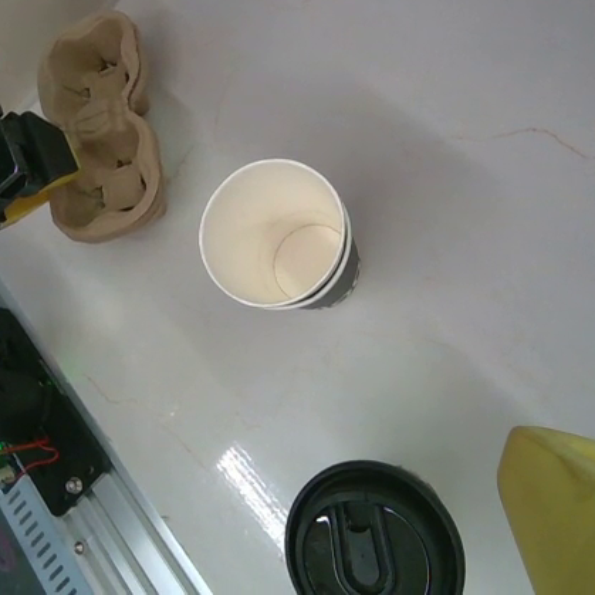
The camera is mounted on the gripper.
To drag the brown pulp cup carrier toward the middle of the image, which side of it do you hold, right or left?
Right
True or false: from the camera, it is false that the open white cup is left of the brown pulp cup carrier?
True
